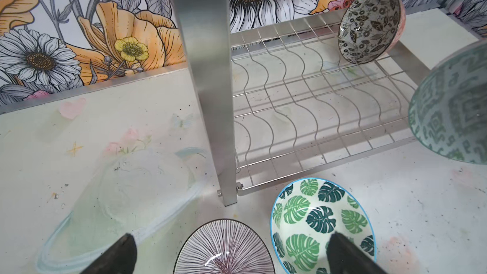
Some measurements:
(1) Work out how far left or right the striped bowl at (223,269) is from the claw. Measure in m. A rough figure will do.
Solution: Left 0.01m
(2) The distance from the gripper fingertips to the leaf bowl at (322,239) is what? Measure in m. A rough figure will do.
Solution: ~0.23m
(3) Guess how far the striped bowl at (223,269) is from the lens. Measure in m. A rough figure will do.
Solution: ~0.26m
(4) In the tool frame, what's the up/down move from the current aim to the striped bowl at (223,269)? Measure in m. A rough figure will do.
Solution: Down 0.18m
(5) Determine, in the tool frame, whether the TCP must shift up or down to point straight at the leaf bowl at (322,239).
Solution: Down
